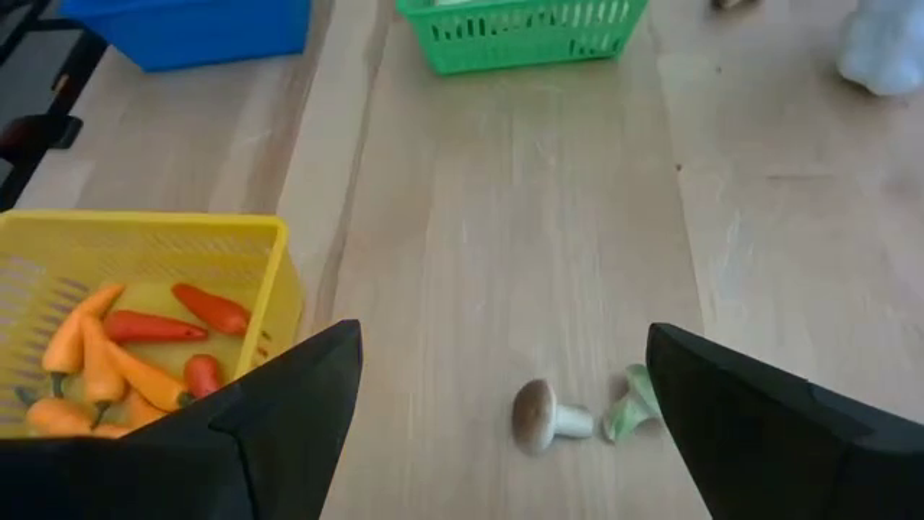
(1) how about the mushroom at pixel column 546, row 413, up or down from the gripper axis in the gripper cam?
Solution: Down.
(2) How much more must the gripper move forward for its fingers to be level with the mushroom at pixel column 546, row 413?
Solution: 6.0 centimetres.
(3) How far must I translate sideways so my jaws align with the yellow basket at pixel column 145, row 247?
Solution: 17.1 centimetres to the left.
(4) Find the distance between the yellow basket at pixel column 145, row 247 and the camera.
Solution: 23.2 centimetres.
(5) How big is the sideways gap from the hand to the mushroom at pixel column 546, row 413, and which way?
Solution: 2.3 centimetres to the right.
